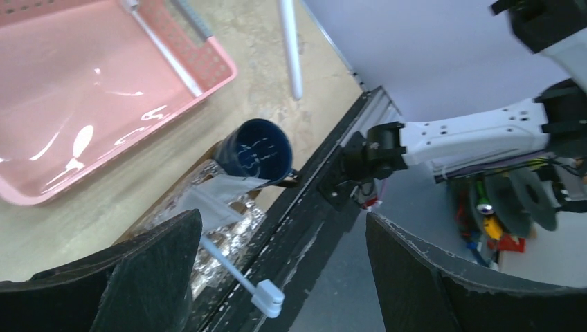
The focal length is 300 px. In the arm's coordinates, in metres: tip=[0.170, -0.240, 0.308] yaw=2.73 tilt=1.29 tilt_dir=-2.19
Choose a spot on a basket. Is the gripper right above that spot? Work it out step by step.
Basket: at (111, 65)
Where the gripper would land: (150, 258)
Error right in the image ~ -0.096 m
Error up in the image ~ 0.248 m
Image right, in the arm's axes = (cos(yaw), sin(yaw)) = (cos(2.73), sin(2.73)) = (-0.916, 0.400)
Image up, in the arm's axes = (-sin(yaw), cos(yaw)) = (-0.400, -0.916)
Move = error right * image right + error up * image up = -0.096 * (-0.916, 0.400) + 0.248 * (-0.400, -0.916) = (-0.011, -0.266) m
New position = tip + move = (0.170, -0.240) + (-0.011, -0.266) = (0.159, -0.506) m
Length of the move = sqrt((-0.011)**2 + (-0.266)**2) = 0.266 m
Lined up (within 0.02 m)? 0.266 >= 0.02, so no
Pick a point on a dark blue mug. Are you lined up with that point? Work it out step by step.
Dark blue mug: at (253, 153)
Where the gripper would land: (150, 258)
Error right in the image ~ 0.107 m
Error up in the image ~ 0.154 m
Image right, in the arm's axes = (cos(yaw), sin(yaw)) = (cos(2.73), sin(2.73)) = (-0.916, 0.400)
Image up, in the arm's axes = (-sin(yaw), cos(yaw)) = (-0.400, -0.916)
Move = error right * image right + error up * image up = 0.107 * (-0.916, 0.400) + 0.154 * (-0.400, -0.916) = (-0.160, -0.098) m
New position = tip + move = (0.170, -0.240) + (-0.160, -0.098) = (0.010, -0.338) m
Length of the move = sqrt((-0.160)**2 + (-0.098)**2) = 0.188 m
Lined up (within 0.02 m)? 0.188 >= 0.02, so no
